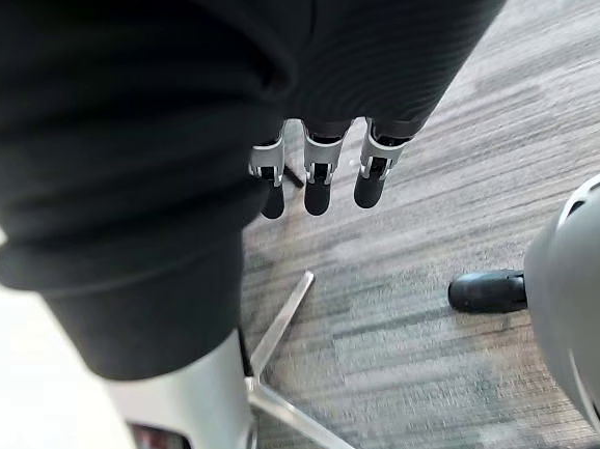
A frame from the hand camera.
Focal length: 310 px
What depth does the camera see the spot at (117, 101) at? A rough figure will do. 4 centimeters
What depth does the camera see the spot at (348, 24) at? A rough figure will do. 5 centimeters
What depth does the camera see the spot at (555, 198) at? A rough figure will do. 50 centimeters
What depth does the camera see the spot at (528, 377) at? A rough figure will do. 47 centimeters
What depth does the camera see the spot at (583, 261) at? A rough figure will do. 19 centimeters
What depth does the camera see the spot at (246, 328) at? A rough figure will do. 66 centimeters
